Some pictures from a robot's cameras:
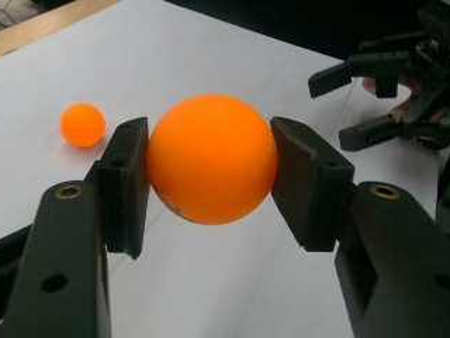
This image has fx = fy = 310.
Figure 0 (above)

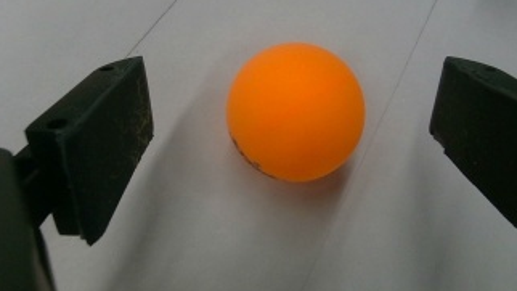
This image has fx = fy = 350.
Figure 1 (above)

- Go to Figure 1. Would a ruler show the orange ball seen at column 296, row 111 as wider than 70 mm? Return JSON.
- {"result": false}
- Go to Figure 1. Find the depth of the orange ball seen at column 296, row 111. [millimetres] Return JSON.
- {"result_mm": 85}
